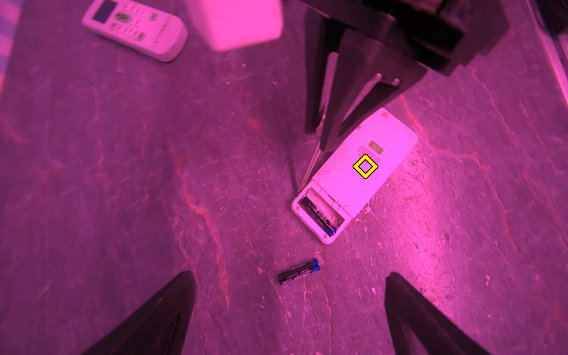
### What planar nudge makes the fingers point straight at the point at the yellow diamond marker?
right by 0.080m; up by 0.003m

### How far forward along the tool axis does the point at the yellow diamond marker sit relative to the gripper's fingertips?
0.118m

